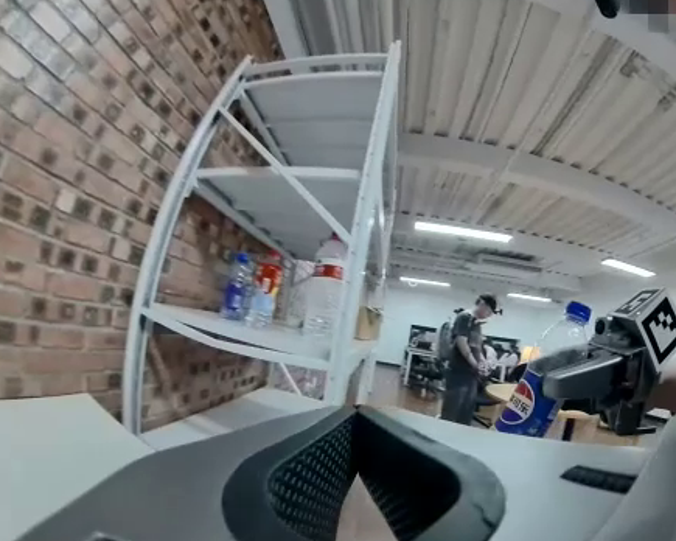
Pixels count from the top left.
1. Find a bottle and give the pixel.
(533, 387)
